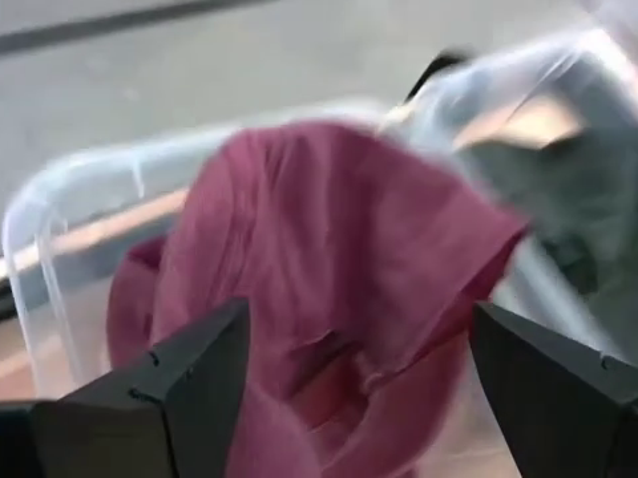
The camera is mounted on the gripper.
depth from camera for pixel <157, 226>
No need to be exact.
roughly 0.26 meters
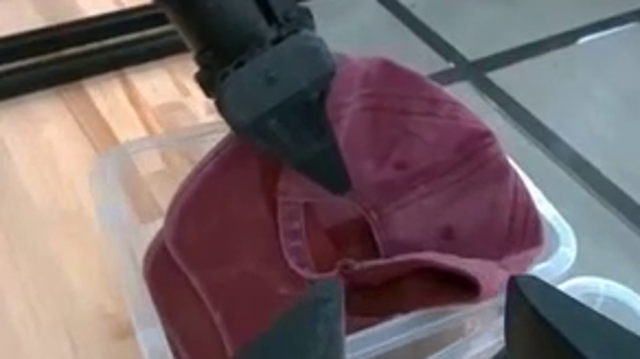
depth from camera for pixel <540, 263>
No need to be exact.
roughly 0.38 meters
